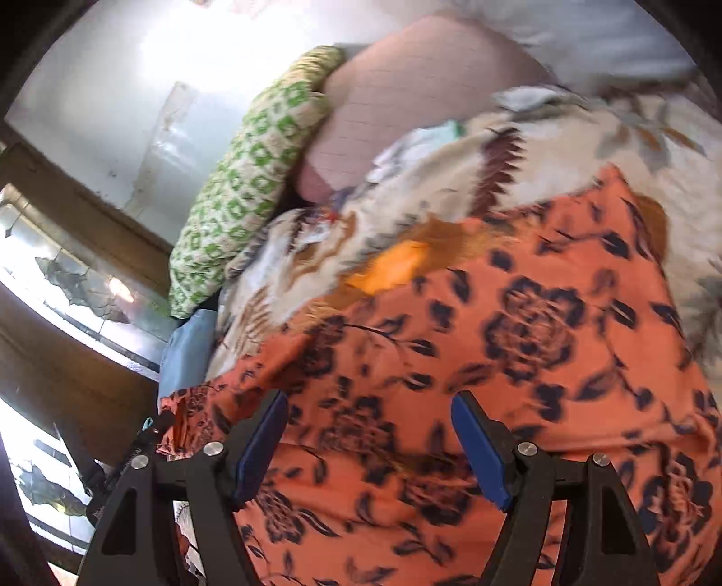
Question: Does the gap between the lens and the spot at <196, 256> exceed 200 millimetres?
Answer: yes

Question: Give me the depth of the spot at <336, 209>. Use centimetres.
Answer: Around 45.7 centimetres.

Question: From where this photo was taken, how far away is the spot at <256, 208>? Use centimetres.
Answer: That's 47.5 centimetres.

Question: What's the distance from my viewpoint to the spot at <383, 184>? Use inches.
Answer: Around 14.9 inches.

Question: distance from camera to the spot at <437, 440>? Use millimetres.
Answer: Maybe 162 millimetres.

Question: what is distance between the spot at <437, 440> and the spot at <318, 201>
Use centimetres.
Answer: I'd say 49.7 centimetres.

